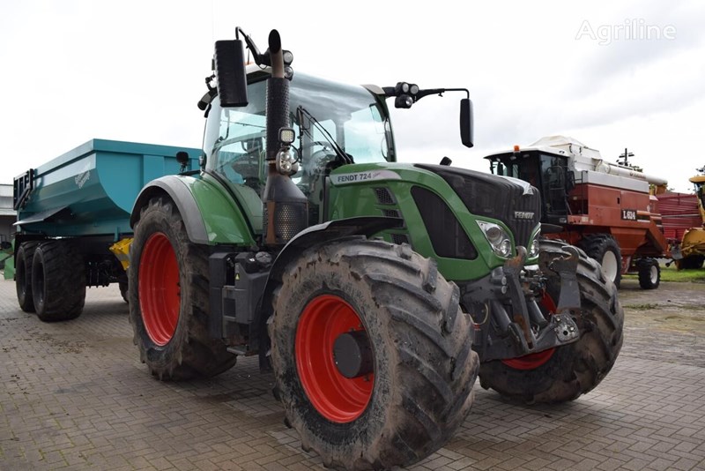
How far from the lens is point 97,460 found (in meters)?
3.36

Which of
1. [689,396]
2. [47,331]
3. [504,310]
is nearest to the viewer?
[504,310]

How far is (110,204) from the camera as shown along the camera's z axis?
7598 millimetres

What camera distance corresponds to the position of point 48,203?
9469mm

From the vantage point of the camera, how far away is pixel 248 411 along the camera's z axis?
14.2ft

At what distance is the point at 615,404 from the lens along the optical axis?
4.48m

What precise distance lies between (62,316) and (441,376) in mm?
7776

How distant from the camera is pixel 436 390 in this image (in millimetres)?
2705

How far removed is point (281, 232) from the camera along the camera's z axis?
394cm

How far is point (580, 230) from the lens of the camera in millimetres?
12961

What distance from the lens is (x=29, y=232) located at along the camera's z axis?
10.4 meters

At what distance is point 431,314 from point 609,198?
11.8 meters

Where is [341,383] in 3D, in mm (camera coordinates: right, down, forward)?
(-67, 899, 3510)

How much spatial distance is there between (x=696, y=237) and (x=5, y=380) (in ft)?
62.2

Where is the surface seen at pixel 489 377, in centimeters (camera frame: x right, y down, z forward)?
(109, 112, 457)

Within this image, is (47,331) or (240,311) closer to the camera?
(240,311)

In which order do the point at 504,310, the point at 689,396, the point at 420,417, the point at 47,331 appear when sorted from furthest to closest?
1. the point at 47,331
2. the point at 689,396
3. the point at 504,310
4. the point at 420,417

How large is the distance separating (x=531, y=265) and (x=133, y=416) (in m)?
3.03

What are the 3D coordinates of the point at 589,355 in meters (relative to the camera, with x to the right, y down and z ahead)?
(1.68, 0.84, 4.07)

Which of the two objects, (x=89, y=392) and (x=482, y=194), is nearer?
(x=482, y=194)

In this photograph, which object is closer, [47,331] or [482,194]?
[482,194]

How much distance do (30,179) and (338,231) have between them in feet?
28.8

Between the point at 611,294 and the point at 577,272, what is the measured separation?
0.96ft
